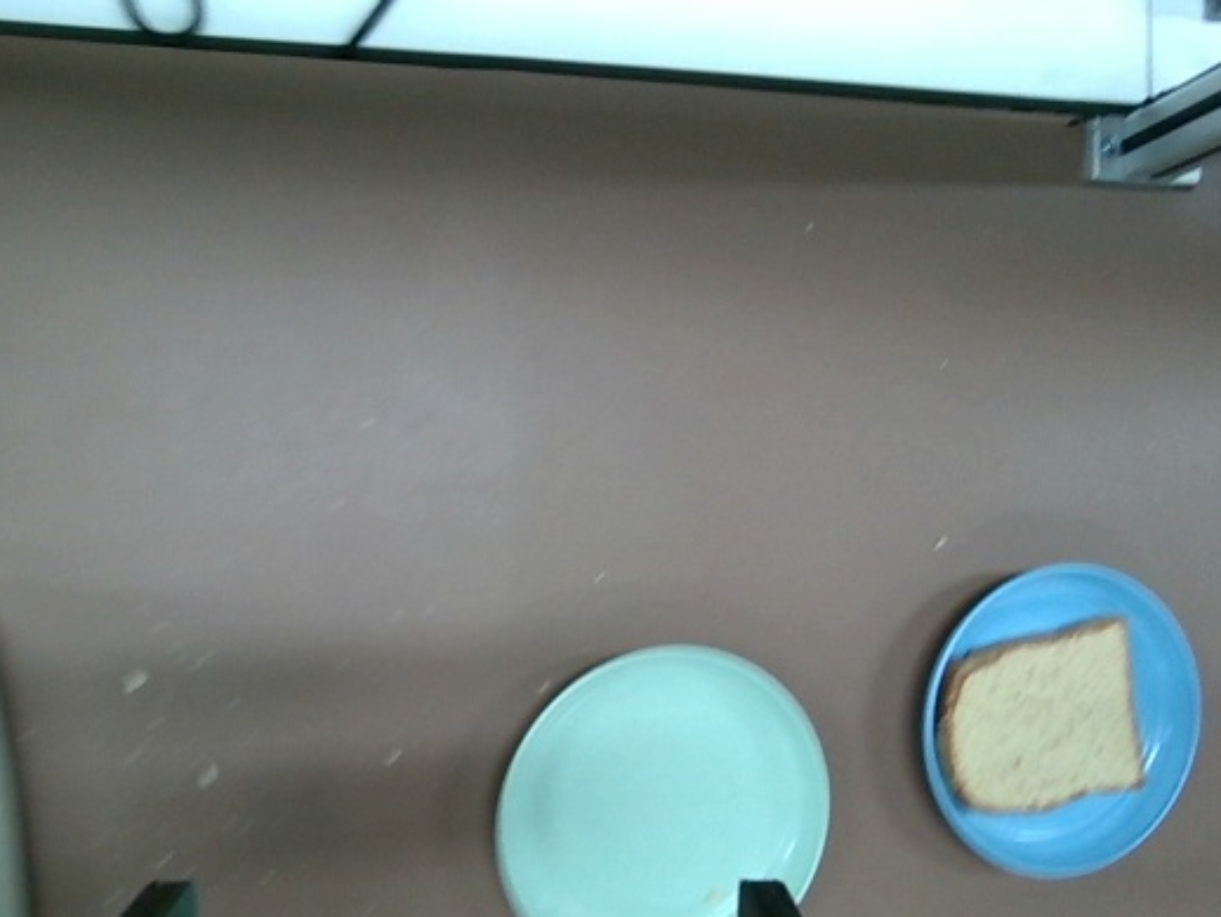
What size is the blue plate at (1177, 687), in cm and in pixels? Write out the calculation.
True span: about 19.9 cm
Opposite edges: (1061, 564), (1061, 878)
Span in pixels = 878 - 564 = 314 px
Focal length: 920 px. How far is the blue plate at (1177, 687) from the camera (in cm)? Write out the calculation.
Distance = focal length * true span / span in pixels = 920 * 19.9 / 314 = 58.3 cm
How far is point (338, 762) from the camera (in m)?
0.514
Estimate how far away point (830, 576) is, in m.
0.566
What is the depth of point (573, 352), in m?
0.531
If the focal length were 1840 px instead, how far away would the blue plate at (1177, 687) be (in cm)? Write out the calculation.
Distance = focal length * true span / span in pixels = 1840 * 19.9 / 314 = 116.6 cm
